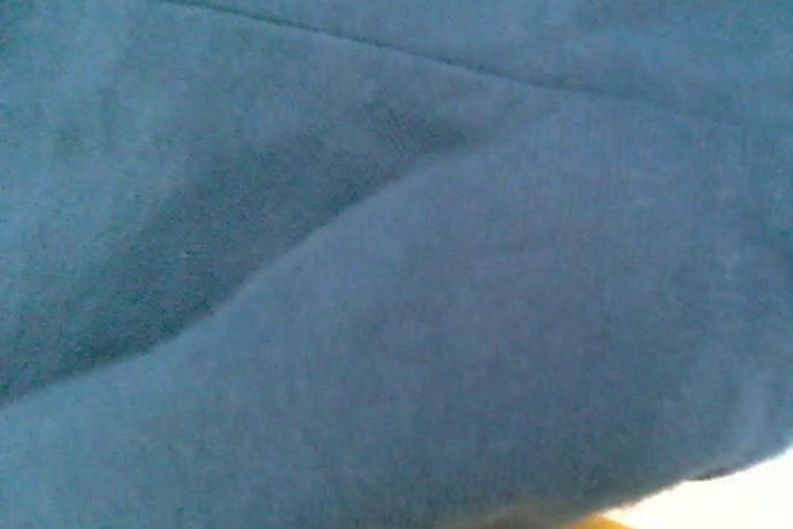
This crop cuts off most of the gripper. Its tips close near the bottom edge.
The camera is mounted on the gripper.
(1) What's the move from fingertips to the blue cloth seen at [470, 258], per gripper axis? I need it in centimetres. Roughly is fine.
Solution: 0 to the left, 5 up, 2 back
